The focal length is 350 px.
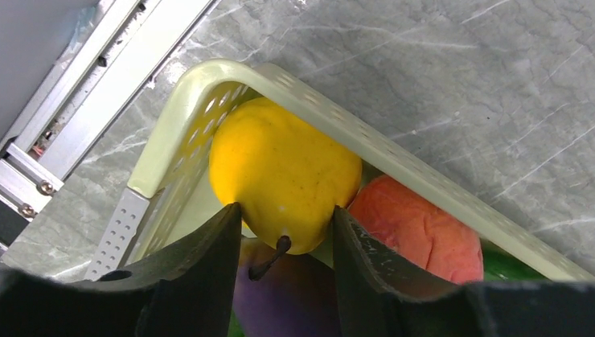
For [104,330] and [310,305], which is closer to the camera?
[104,330]

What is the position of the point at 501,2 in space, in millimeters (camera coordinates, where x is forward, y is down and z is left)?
(171, -83, -102)

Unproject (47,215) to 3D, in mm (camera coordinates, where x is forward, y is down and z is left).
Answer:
(246, 33, 177)

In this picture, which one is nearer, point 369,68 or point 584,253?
point 369,68

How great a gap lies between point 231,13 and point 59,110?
147mm

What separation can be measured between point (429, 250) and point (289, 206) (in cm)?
5.8

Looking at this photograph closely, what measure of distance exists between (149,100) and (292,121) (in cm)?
10.2

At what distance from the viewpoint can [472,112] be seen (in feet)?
0.632

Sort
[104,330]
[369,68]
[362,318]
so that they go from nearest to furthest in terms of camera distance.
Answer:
[104,330] < [362,318] < [369,68]

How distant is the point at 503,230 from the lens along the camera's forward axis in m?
0.129

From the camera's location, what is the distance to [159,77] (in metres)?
0.201

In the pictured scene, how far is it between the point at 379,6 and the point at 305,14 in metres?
0.038

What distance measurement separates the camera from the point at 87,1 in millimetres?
214

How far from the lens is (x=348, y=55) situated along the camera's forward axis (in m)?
0.187

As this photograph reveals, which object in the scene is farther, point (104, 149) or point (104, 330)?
point (104, 149)

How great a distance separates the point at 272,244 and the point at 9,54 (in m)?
0.195

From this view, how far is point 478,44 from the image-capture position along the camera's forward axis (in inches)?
7.05

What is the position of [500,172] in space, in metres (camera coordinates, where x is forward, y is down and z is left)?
(0.205, 0.002, -0.122)

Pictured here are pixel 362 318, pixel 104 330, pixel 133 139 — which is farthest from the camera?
pixel 133 139

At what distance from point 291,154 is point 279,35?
76 millimetres

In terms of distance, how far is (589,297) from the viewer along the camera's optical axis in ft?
0.106

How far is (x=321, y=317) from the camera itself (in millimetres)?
157

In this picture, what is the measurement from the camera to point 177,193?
0.177 metres
